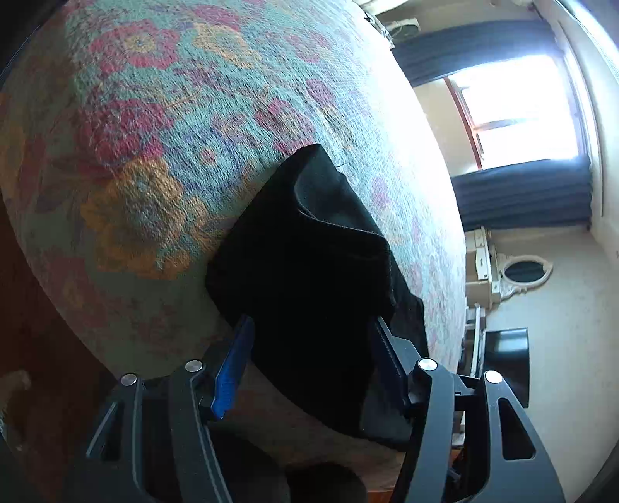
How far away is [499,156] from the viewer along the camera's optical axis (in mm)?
2214

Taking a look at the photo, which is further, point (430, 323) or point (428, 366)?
point (430, 323)

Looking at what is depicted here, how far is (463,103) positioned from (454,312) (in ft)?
9.574

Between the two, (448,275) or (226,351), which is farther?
(448,275)

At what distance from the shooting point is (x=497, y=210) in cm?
237.5

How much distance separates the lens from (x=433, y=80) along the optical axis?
2.010 m

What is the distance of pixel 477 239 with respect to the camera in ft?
7.816

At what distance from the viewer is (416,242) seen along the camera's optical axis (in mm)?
423

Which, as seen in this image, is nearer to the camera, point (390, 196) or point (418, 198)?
point (390, 196)

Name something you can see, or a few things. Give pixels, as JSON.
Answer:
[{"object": "black pants", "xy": [310, 248]}, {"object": "bed", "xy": [163, 128]}]

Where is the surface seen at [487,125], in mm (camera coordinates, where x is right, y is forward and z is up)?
(2349, 2082, 1733)

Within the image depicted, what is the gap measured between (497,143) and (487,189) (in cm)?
69.7

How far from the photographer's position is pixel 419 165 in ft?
1.893

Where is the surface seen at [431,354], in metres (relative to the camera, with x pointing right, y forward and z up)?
(0.285, 0.464, -0.224)

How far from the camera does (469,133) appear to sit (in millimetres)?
2251

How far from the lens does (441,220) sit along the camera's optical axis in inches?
27.26

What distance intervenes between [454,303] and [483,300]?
1746 millimetres

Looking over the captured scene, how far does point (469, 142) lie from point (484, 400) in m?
3.455
